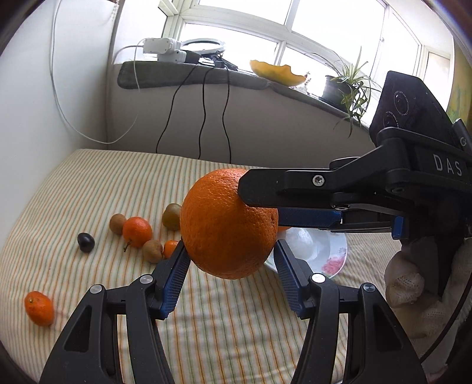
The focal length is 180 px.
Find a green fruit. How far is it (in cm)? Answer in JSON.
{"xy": [171, 216], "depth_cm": 21.7}
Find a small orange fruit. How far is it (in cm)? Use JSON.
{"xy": [136, 229], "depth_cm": 18.1}
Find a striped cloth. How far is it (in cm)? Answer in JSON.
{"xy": [228, 331], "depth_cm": 14.3}
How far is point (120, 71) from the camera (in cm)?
34.1
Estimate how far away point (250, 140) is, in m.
0.536
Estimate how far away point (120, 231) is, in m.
0.193
